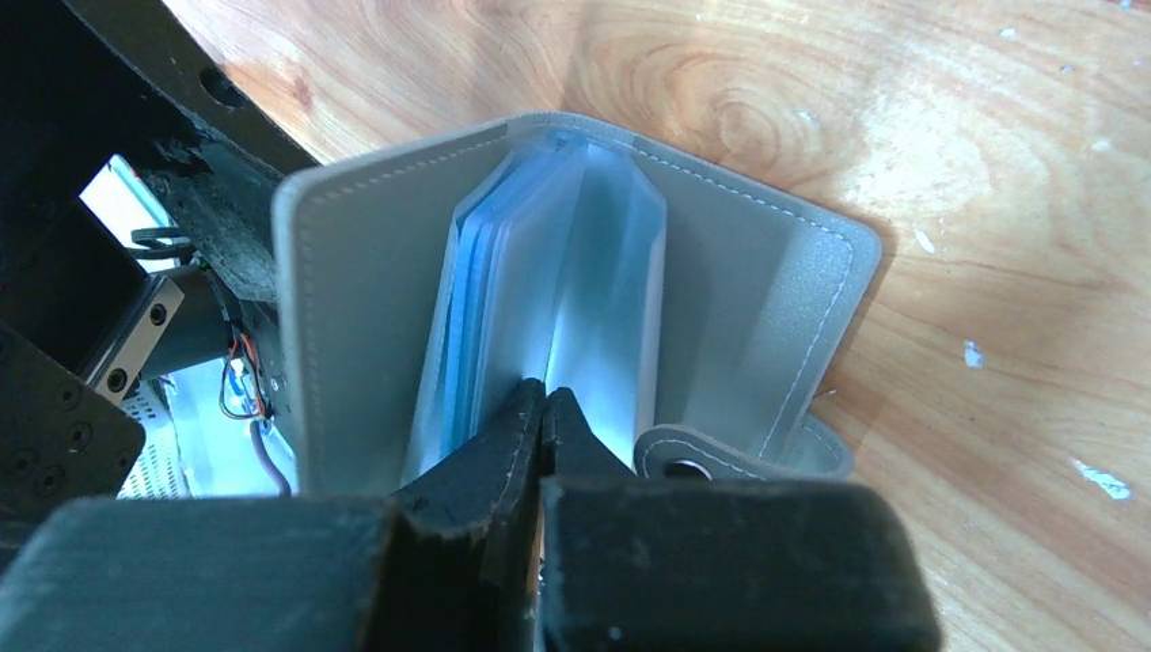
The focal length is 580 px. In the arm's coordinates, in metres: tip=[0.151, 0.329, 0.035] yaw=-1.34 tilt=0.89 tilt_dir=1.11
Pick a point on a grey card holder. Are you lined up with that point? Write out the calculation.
Grey card holder: at (768, 265)
Where the gripper would land if lowered straight down: (601, 367)
Error right in the picture ≈ 0.047 m
Error up in the picture ≈ 0.038 m
Picture right, in the arm's axes = (cos(yaw), sin(yaw)) = (cos(-1.34), sin(-1.34)) = (0.229, -0.973)
Picture up, in the arm's axes = (-sin(yaw), cos(yaw)) = (0.973, 0.229)
Move = error right × picture right + error up × picture up = 0.047 × (0.229, -0.973) + 0.038 × (0.973, 0.229) = (0.048, -0.037) m
Target = tip + move = (0.151, 0.329) + (0.048, -0.037) = (0.199, 0.292) m
Distance to move = √(0.048² + (-0.037)²) = 0.061 m
Lined up (within 0.02 m)? 0.061 ≥ 0.02, so no
